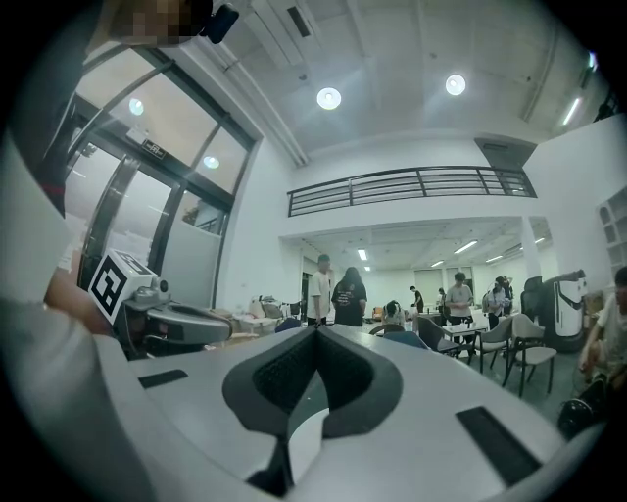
Query: Compute the depth of point x=226, y=307 in camera coordinates.
a. 1.17 metres b. 0.60 metres c. 2.28 metres d. 4.44 metres
Result: c
Query: Compare the depth of point x=228, y=247 and point x=309, y=196; which is closer to the camera?
a. point x=309, y=196 b. point x=228, y=247
Result: b
Query: How far is point x=260, y=187 from where the picture was taken?
a. 0.86 metres b. 6.24 metres c. 1.66 metres d. 3.22 metres
Result: d
